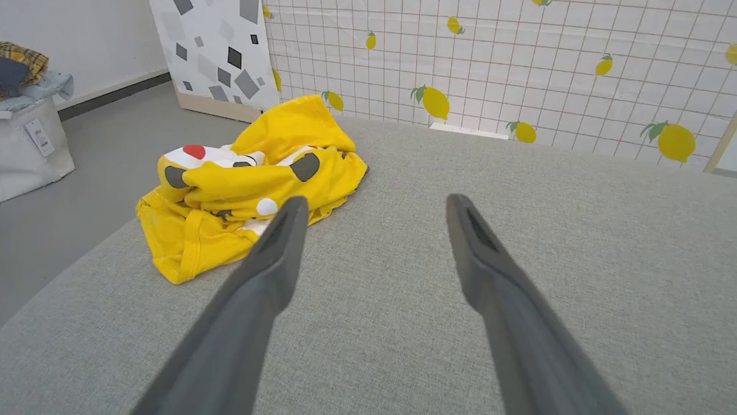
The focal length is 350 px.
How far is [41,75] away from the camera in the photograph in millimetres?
935

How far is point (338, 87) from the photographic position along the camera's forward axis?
3.529 feet

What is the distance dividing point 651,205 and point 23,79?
1.402 m

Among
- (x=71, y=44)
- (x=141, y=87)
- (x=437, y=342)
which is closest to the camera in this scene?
(x=437, y=342)

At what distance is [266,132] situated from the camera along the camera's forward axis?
14.78 inches

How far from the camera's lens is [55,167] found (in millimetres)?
1038

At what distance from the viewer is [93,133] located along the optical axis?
1.325m

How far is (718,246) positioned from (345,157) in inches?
13.64

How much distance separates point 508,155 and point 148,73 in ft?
6.041

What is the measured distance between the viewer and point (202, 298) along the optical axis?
0.889 ft

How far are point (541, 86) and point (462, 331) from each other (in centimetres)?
80.8

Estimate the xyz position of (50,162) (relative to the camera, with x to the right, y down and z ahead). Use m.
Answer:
(-0.979, -0.138, 1.014)

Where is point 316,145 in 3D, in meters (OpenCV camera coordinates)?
(-0.056, -0.067, 0.363)

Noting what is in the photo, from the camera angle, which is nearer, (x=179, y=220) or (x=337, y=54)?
(x=179, y=220)

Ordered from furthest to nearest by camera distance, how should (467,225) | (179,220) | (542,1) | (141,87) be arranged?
(141,87)
(542,1)
(179,220)
(467,225)

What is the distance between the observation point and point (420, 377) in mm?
222

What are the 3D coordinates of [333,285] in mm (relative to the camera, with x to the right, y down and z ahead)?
(-27, 60, 274)

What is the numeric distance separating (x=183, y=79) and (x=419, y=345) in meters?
1.474

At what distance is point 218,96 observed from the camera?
4.293 ft

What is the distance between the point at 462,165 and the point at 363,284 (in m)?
0.206

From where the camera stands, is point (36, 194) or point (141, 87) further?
point (141, 87)

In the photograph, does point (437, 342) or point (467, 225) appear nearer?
point (467, 225)

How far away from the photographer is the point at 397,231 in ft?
1.031
